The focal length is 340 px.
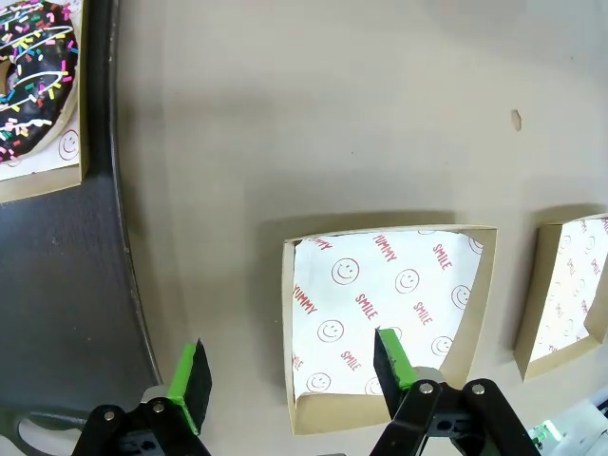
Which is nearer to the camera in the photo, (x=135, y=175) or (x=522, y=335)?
(x=135, y=175)

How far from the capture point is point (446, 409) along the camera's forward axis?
87 millimetres

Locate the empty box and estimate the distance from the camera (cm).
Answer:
(380, 313), 23.1 cm

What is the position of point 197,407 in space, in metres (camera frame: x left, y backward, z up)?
(0.034, -0.104, -0.059)

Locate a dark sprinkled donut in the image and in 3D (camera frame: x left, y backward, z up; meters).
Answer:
[34, 77], at (0.130, -0.120, 0.077)

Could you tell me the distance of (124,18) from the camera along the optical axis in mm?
157

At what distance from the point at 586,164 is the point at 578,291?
4.86 inches

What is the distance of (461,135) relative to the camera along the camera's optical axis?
0.675 ft

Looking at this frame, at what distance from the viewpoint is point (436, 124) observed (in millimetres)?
201

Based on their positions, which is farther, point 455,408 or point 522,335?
point 522,335

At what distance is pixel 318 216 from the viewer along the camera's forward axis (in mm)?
207

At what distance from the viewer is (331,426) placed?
22.0cm

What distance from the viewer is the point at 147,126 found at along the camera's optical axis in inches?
7.03

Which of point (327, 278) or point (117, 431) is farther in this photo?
point (327, 278)

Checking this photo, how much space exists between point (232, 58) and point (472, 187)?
17.7 centimetres

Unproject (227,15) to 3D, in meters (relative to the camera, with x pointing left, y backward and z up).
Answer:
(0.041, -0.168, 0.126)

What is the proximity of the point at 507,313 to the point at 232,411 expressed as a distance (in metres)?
0.242

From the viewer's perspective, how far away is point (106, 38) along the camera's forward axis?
15.4 centimetres

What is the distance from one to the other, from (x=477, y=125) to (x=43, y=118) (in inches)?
10.26
